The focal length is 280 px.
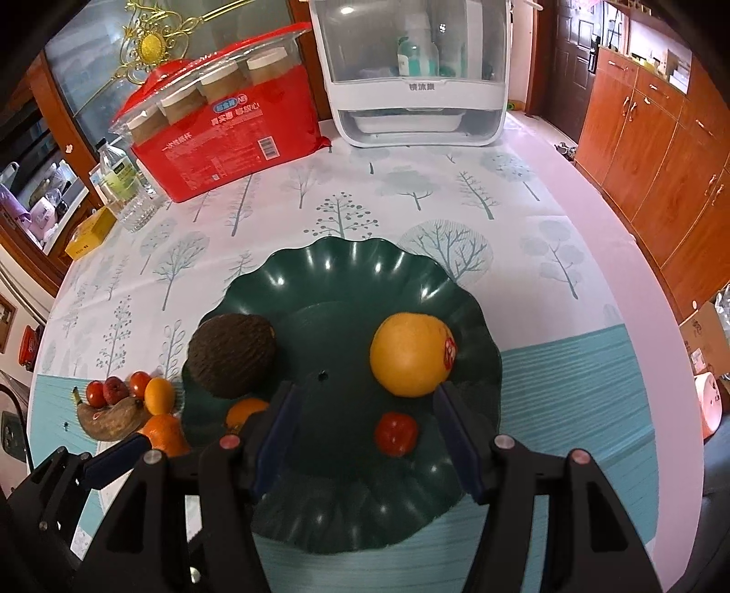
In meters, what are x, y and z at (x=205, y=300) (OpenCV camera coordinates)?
(-0.170, -0.014, 0.262)

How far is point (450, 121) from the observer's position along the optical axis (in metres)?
0.318

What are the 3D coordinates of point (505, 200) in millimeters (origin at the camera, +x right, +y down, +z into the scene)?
(163, -132, 277)

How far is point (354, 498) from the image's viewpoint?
0.502 ft

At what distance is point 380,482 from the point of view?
6.20 inches

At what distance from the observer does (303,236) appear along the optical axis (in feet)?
0.931

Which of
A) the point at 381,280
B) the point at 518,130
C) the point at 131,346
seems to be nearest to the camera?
the point at 381,280

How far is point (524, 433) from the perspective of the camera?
164 mm

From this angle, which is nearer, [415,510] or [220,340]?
[415,510]

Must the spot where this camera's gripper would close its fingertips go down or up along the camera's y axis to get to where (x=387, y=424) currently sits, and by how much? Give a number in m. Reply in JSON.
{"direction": "down", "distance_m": 0.031}

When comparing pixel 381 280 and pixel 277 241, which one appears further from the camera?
pixel 277 241

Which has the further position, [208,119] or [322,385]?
[208,119]

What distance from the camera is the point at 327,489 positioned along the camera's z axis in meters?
0.158

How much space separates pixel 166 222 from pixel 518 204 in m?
0.523

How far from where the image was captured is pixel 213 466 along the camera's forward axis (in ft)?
0.201

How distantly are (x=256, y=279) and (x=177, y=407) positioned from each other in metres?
0.144

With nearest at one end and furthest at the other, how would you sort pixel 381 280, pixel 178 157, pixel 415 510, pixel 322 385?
pixel 415 510, pixel 322 385, pixel 381 280, pixel 178 157

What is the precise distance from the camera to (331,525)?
0.450 feet

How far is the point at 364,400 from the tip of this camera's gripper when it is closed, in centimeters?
6.2

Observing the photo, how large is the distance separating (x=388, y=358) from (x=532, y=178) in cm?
33.0

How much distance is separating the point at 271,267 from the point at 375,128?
27.1 cm

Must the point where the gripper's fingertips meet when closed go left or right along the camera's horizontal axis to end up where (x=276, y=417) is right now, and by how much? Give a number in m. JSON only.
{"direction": "left", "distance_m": 0.033}

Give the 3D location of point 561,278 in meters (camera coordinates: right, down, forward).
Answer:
(0.189, -0.034, 0.220)

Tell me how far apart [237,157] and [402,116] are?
251mm

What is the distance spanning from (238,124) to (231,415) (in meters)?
0.365

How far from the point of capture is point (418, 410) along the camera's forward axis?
0.178 metres

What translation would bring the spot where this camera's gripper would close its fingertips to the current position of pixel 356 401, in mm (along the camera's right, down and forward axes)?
(-8, 24, 58)
